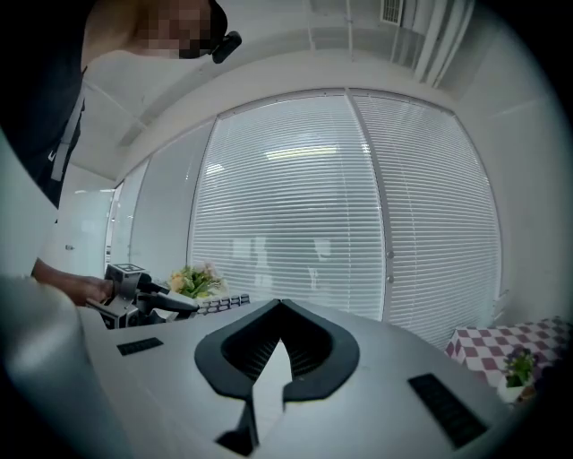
**Question:** Would the spot at <273, 145> be farther from the viewpoint than the spot at <195, 268>?
(a) Yes
(b) No
**Answer:** a

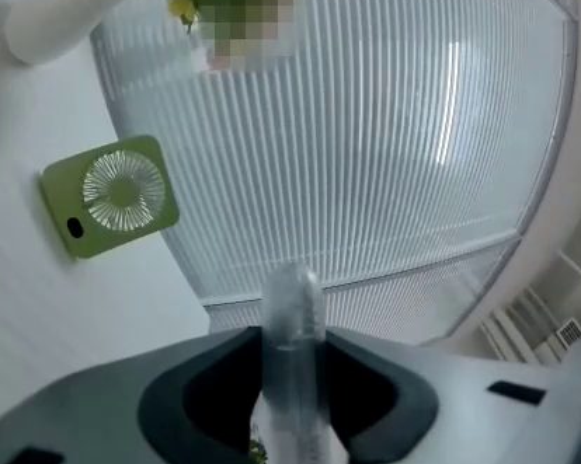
**Question:** Would the spot at <256, 100> be farther from the viewpoint than the spot at <448, 175>?
(a) Yes
(b) No
**Answer:** b

